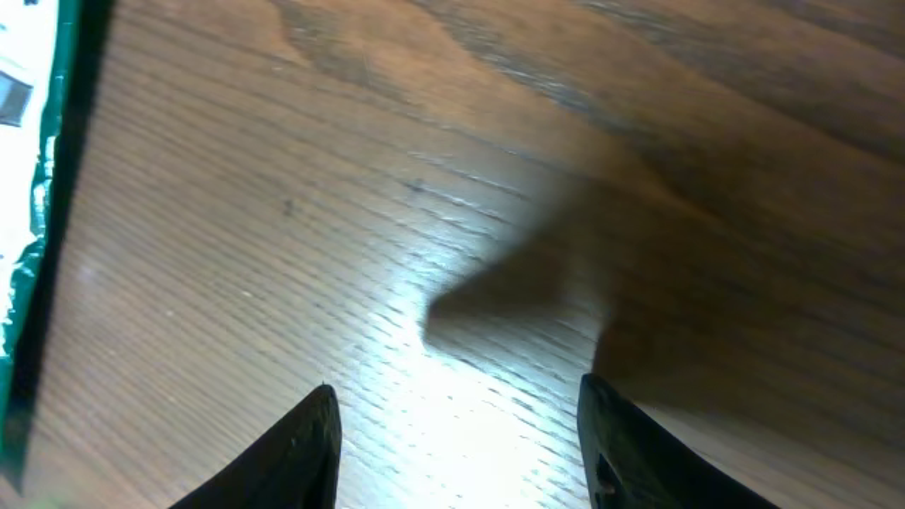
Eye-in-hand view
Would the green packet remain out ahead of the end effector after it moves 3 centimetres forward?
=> yes
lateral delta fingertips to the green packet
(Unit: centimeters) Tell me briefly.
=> 12 centimetres left.
